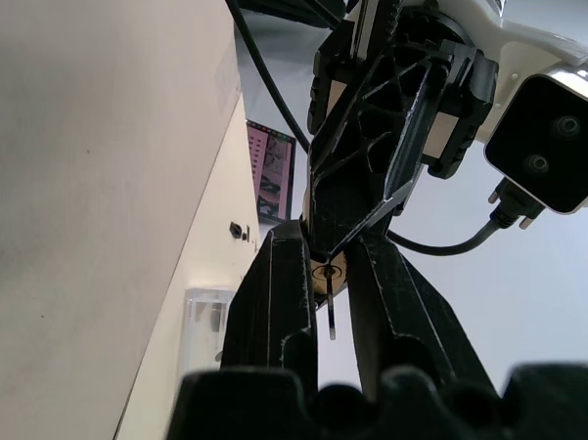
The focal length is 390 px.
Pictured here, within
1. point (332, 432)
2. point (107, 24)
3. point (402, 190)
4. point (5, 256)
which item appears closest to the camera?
point (332, 432)

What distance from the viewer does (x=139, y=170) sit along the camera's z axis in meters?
0.28

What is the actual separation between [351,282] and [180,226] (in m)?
0.31

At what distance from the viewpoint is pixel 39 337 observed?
19.1 cm

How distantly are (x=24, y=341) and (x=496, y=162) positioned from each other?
22.1 centimetres

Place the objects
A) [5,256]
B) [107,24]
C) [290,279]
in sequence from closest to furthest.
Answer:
[290,279] < [5,256] < [107,24]

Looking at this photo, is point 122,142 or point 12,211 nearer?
point 12,211

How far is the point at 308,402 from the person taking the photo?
57 millimetres

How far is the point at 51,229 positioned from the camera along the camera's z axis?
19.4cm

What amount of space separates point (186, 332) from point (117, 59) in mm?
256

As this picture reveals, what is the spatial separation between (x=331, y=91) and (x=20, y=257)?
15.7 cm

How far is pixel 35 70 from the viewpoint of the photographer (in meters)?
0.18

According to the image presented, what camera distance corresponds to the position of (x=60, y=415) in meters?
0.21

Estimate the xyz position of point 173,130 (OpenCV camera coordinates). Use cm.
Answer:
(-10.5, -7.8, 33.7)

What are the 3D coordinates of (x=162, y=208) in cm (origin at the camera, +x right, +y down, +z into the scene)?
(-10.9, -1.0, 32.5)

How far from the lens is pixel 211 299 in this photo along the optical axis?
1.295 feet

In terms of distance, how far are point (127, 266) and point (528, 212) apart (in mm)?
245

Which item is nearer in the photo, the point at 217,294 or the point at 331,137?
the point at 331,137

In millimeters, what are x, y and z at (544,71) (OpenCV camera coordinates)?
(87, -51, 131)

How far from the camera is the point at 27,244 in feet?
0.59

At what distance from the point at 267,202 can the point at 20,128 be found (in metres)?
0.71

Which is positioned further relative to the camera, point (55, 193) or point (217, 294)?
point (217, 294)

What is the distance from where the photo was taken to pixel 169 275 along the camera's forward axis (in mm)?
349
